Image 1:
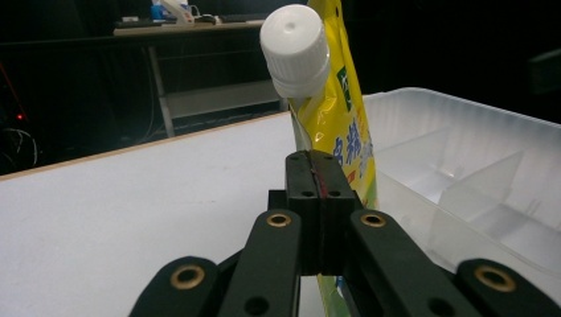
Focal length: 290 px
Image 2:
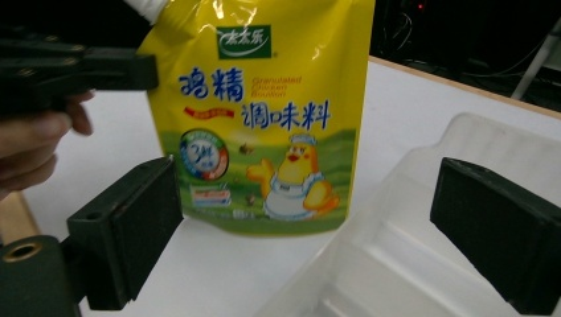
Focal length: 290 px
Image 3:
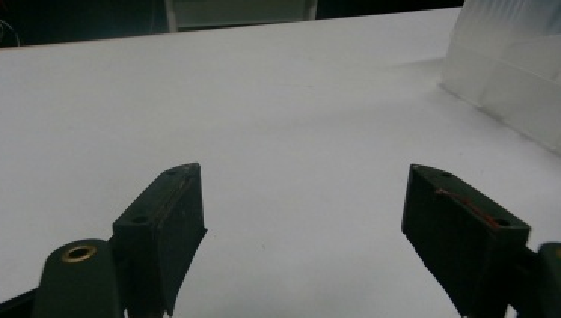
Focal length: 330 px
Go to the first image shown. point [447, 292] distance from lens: 4.8 cm.
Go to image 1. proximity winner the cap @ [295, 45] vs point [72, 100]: The cap @ [295, 45].
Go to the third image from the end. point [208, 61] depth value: 164.4 cm.
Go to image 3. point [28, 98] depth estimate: 28.3 cm.
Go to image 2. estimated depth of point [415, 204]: 21.8 cm.
